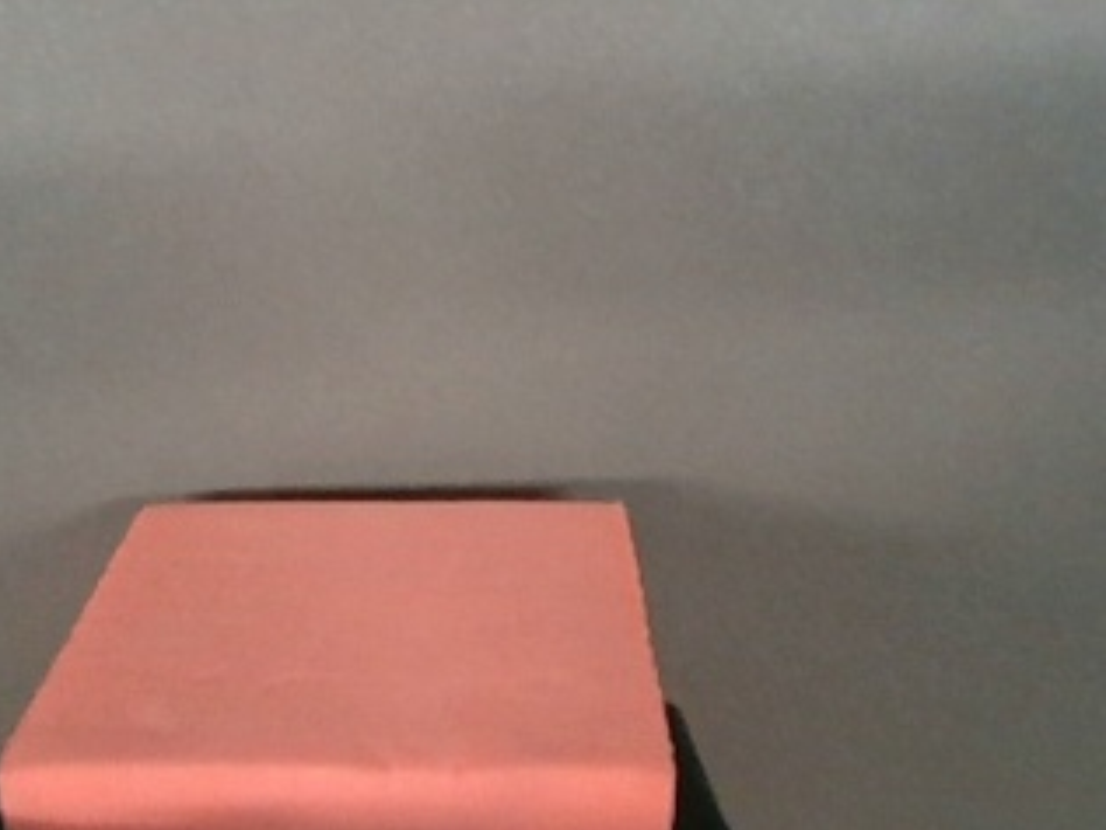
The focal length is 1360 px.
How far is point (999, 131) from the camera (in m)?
0.179
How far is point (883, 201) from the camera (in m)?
0.180
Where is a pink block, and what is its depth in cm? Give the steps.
Position in the image: (334, 782)
Opposite edges: (5, 808), (670, 808)
Span in the image = 670 - 5 = 665 px
Physical span ~ 6.0 cm
Distance = focal length * physical span / span in the image = 1360 * 6.0 / 665 = 12.3 cm
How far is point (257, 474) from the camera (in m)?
0.183
